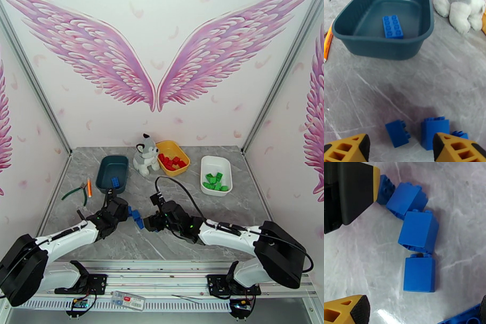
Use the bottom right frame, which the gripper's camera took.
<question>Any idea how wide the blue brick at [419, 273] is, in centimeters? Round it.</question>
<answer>3 cm</answer>
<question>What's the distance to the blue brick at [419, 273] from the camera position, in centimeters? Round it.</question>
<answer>18 cm</answer>
